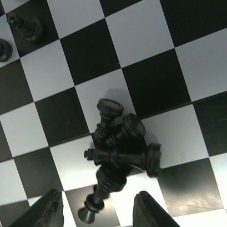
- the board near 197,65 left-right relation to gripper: right
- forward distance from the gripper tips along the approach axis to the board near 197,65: 5.1 cm
